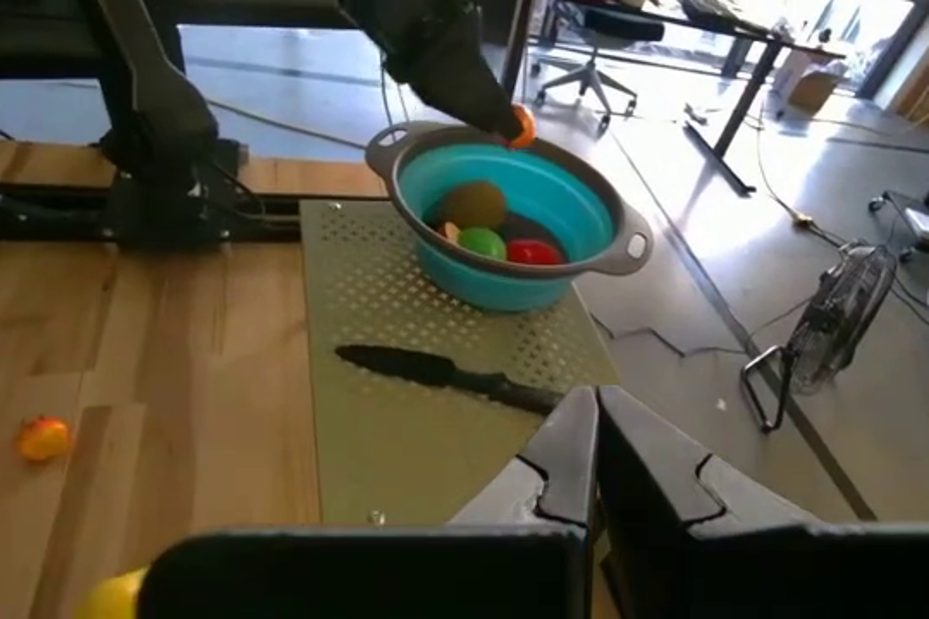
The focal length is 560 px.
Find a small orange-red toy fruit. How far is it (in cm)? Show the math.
Location: (43, 441)
Opposite edges: (36, 418), (49, 458)
Span in pixels = √((49 − 36)² + (458 − 418)²) = 42 px
Physical span ≈ 3.2 cm
Distance = focal length × physical span ÷ span in pixels = 560 × 3.2 ÷ 42 = 42.7 cm
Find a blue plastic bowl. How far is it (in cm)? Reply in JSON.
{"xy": [559, 195], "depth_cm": 52.5}
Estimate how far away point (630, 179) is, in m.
2.842
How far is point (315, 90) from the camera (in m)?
2.704
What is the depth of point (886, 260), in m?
1.709
